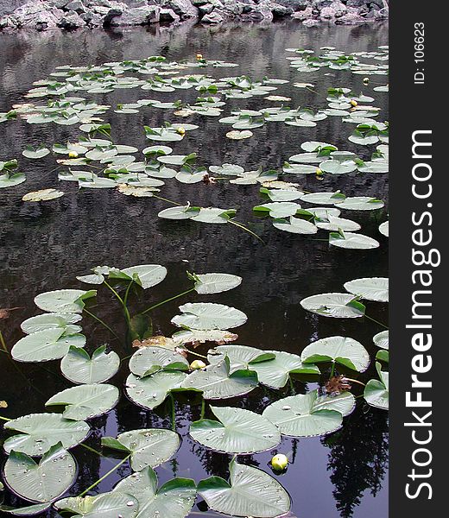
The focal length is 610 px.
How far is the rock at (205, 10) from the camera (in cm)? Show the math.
Endpoints: (198, 12), (213, 6)
Actual size ≈ 23.2 cm
Apparent size = √((213 - 198)² + (12 - 6)²) = 16 px
Distance from the camera = focal length · actual size / apparent size = 610 · 23.2 / 16 = 884.5 cm
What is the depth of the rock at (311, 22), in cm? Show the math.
Endpoints: (301, 23), (319, 23)
Actual size ≈ 24.4 cm
Apparent size = 319 - 301 = 18 px
Distance from the camera = focal length · actual size / apparent size = 610 · 24.4 / 18 = 826.9 cm
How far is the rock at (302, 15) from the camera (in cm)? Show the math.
Endpoints: (292, 16), (312, 8)
Actual size ≈ 32.6 cm
Apparent size = √((312 - 292)² + (16 - 8)²) = 22 px
Distance from the camera = focal length · actual size / apparent size = 610 · 32.6 / 22 = 903.9 cm
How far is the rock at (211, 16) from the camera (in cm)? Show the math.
Endpoints: (200, 21), (223, 17)
Actual size ≈ 32.1 cm
Apparent size = √((223 - 200)² + (21 - 17)²) = 23 px
Distance from the camera = focal length · actual size / apparent size = 610 · 32.1 / 23 = 851.3 cm
